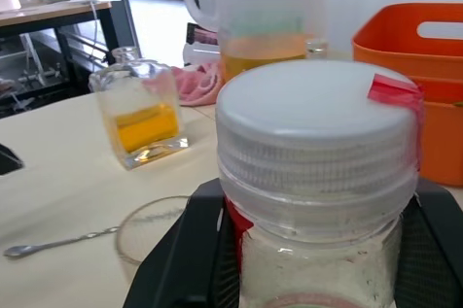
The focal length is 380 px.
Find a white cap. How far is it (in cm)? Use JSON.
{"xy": [312, 122], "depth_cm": 5.8}
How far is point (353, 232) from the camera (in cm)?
6.4
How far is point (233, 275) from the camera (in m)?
0.071
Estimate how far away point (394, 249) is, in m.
0.073
